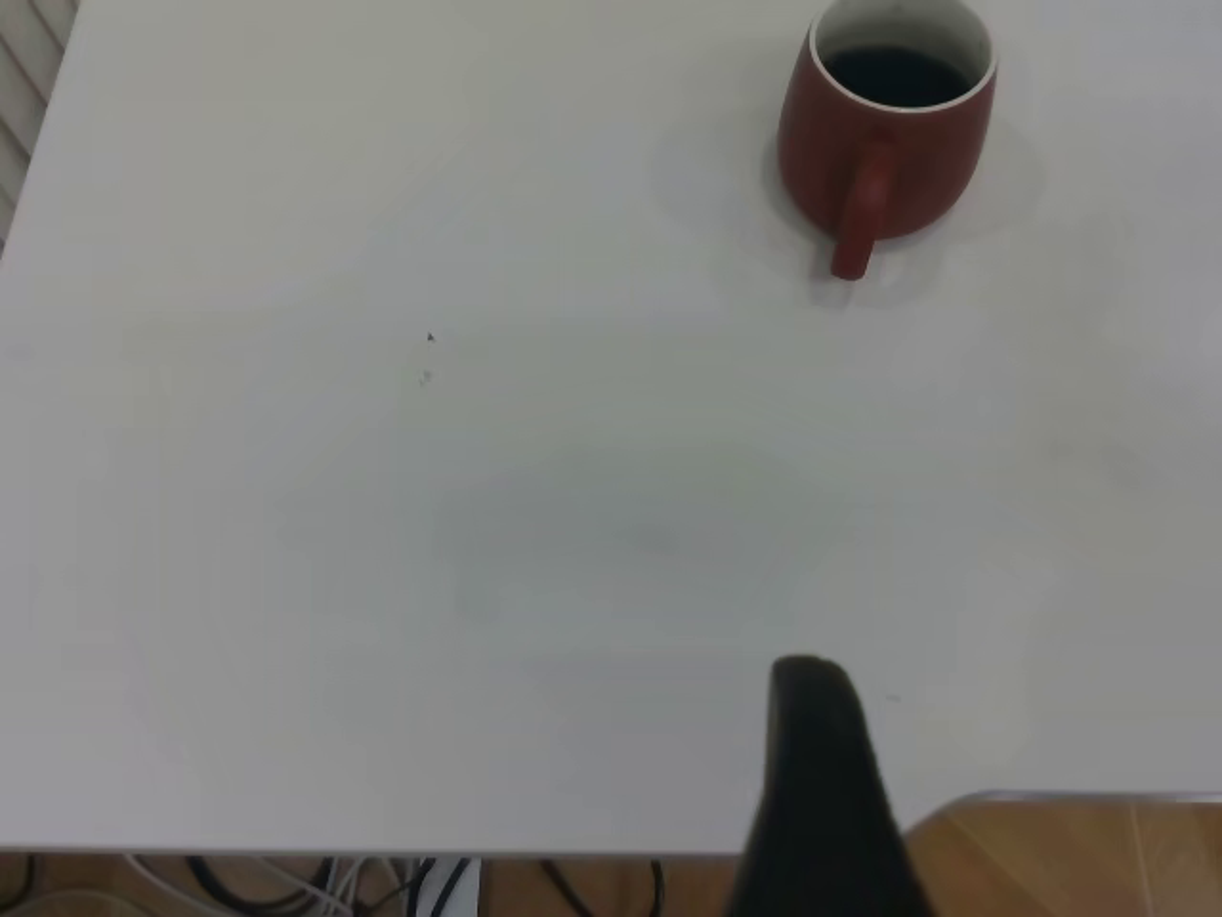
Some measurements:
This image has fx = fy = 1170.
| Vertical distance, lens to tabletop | 46.7 cm |
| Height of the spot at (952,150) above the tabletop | 7.4 cm |
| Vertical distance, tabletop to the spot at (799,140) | 5.3 cm |
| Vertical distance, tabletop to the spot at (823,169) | 5.3 cm |
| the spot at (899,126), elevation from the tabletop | 9.4 cm |
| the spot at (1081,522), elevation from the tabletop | 0.0 cm |
